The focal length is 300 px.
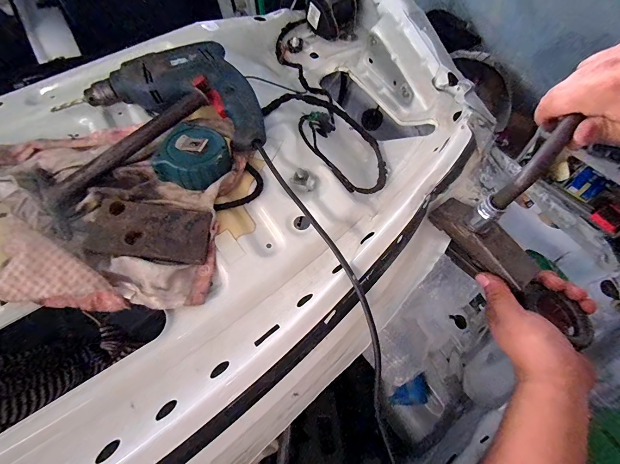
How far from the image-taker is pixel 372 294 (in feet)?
1.053

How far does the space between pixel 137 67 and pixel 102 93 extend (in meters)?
0.073

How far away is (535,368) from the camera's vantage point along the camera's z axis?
29.2 cm

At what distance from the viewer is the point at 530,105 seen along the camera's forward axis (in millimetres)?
2198

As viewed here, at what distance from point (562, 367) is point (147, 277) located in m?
0.410

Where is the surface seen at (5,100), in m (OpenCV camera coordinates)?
(-0.469, -0.202, 0.464)

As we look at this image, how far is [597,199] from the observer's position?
191.1 centimetres

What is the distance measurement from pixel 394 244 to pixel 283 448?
2.082 feet

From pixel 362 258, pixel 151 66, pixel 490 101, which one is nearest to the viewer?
pixel 362 258

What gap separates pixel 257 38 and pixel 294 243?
1.529 feet

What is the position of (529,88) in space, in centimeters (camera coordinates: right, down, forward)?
(160.3, -105.1, 220.7)

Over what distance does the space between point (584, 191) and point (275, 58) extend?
2250 millimetres

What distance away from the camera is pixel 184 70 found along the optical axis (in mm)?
396

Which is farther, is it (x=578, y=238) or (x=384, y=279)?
(x=578, y=238)

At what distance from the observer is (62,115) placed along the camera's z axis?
45.3 centimetres

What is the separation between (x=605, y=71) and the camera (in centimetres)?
27.2

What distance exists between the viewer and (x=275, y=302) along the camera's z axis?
1.028 feet

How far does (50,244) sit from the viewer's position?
306 millimetres

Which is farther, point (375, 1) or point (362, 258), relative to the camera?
point (375, 1)

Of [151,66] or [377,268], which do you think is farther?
[151,66]

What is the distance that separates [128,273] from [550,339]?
42.6 cm

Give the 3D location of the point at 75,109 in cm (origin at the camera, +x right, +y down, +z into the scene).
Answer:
(-35.2, -18.4, 45.2)

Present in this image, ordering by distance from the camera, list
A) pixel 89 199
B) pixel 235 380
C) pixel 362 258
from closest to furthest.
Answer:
pixel 235 380, pixel 362 258, pixel 89 199
